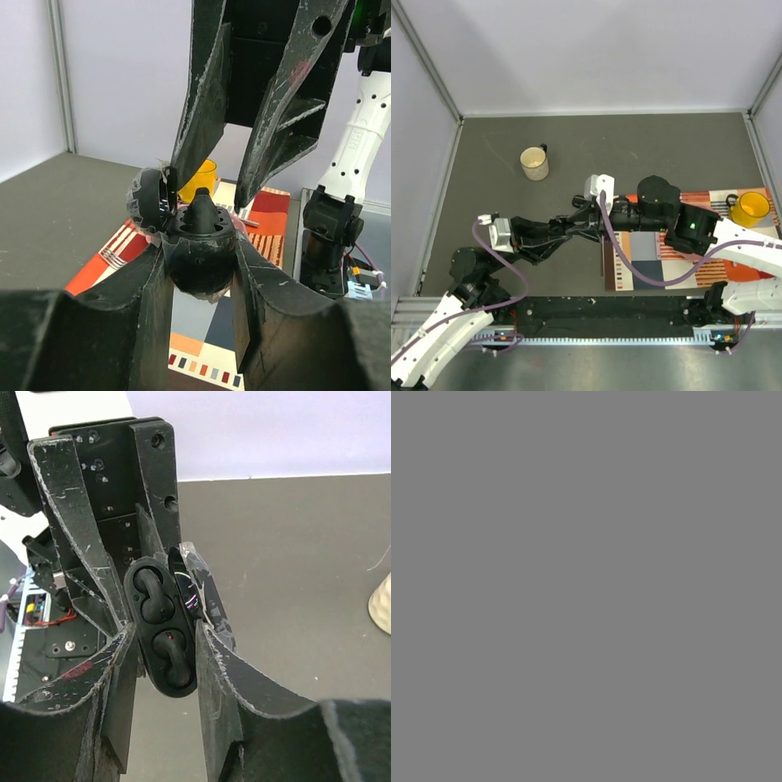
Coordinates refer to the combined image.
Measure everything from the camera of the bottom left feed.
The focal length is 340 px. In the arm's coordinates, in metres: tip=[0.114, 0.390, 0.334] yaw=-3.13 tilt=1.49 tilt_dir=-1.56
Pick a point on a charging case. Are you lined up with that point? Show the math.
Charging case: pixel (166, 667)
Where the gripper would land, going straight down: (167, 636)
Gap right in the picture ≈ 0.000 m
Gap up in the picture ≈ -0.010 m
Picture right, in the arm's axes = (cos(yaw), sin(yaw)) = (cos(-3.13), sin(-3.13)) = (-1.000, -0.012)
Picture up, in the arm's axes = (-sin(yaw), cos(yaw)) = (0.012, -1.000)
Move = gap right × picture right + gap up × picture up = 0.000 × (-1.000, -0.012) + (-0.010) × (0.012, -1.000) = (0.000, 0.010) m
New position = tip + move = (0.114, 0.390) + (0.000, 0.010) = (0.114, 0.400) m
Length of the move = √(0.000² + 0.010²) = 0.010 m
Lined up (within 0.02 m)? 0.010 < 0.02, so yes
